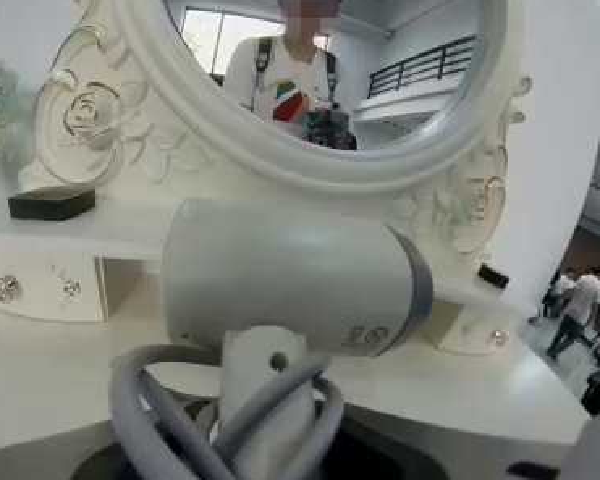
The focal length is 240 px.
Between the spot at pixel <348, 178> and the spot at pixel <188, 131>, the nearer to the camera turns out to be the spot at pixel <188, 131>.
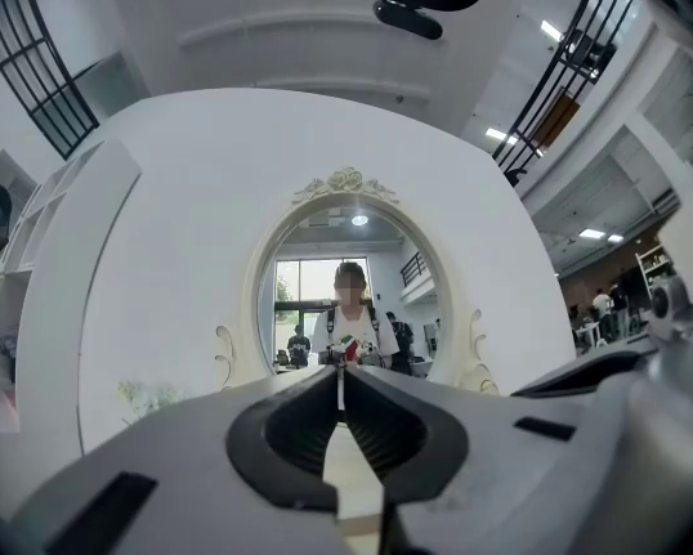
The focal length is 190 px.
Between the spot at pixel <455, 358> and the spot at pixel <354, 189>, the nearer to the camera turns out to be the spot at pixel <455, 358>.
